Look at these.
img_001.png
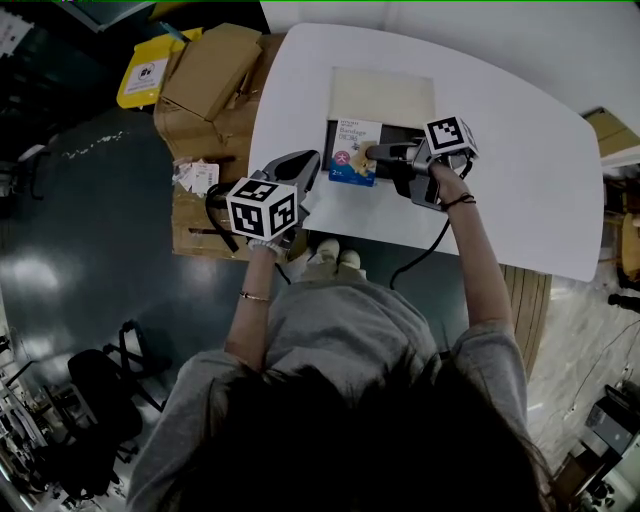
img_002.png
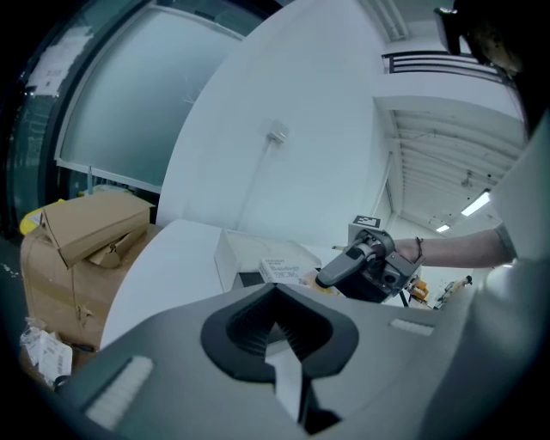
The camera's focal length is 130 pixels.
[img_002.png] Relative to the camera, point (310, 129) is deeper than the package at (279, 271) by 456 millimetres.
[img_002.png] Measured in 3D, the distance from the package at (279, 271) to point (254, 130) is 562 millimetres.
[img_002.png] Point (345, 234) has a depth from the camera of 1365 millimetres.
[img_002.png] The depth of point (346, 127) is 786 millimetres.
